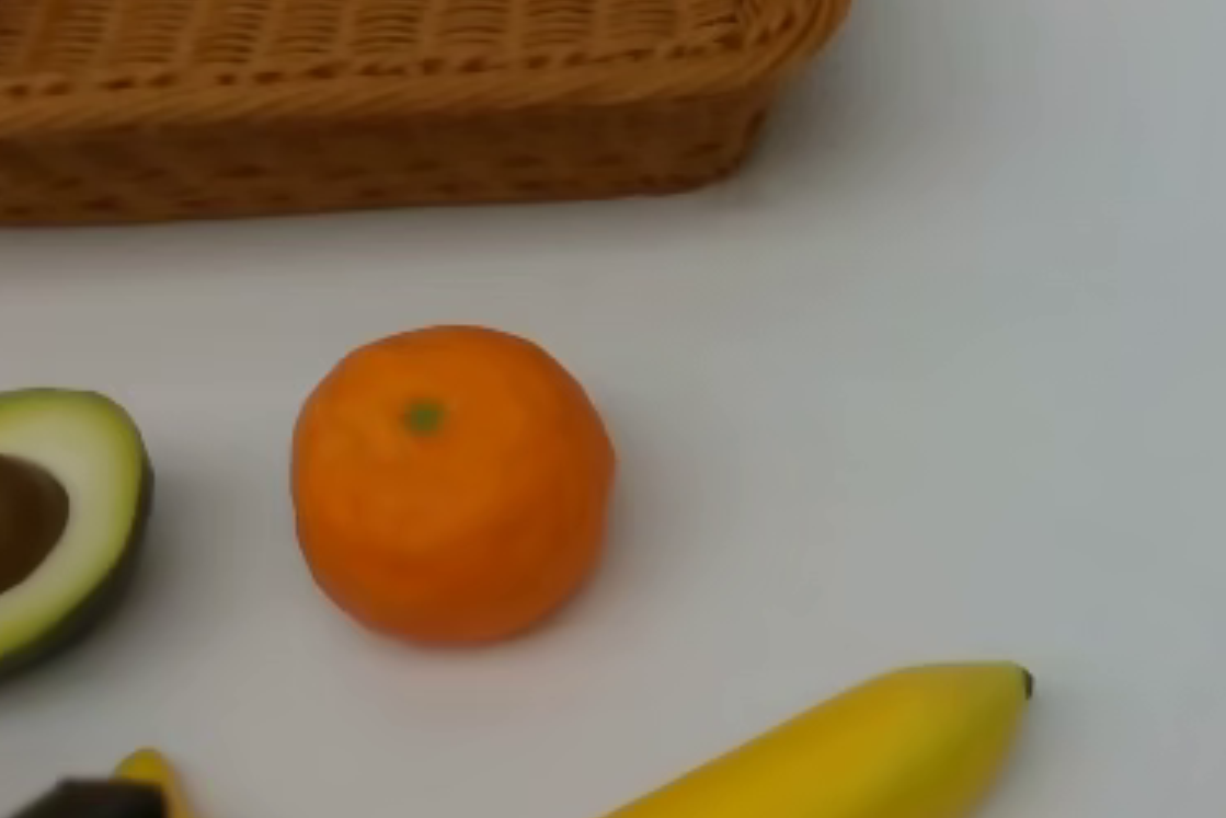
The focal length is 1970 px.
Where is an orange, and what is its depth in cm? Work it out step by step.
Pixel: (455, 458)
Edges: (453, 326), (453, 642)
Size in pixels = 642 − 326 = 316 px
Actual size ≈ 7.2 cm
Depth = focal length × actual size ÷ size in pixels = 1970 × 7.2 ÷ 316 = 44.9 cm
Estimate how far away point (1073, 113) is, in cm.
58.6
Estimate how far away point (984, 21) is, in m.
0.617
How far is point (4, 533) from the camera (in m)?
0.431
